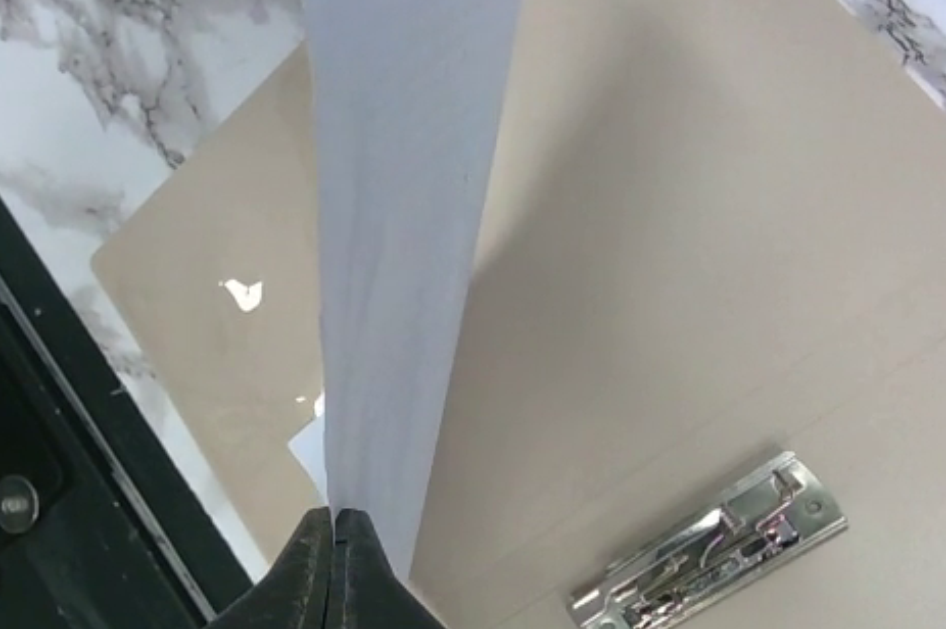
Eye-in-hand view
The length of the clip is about ten centimetres.
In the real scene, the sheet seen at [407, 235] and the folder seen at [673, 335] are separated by eighteen centimetres, point to point.
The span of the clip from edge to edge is three centimetres.
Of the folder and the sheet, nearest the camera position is the sheet.
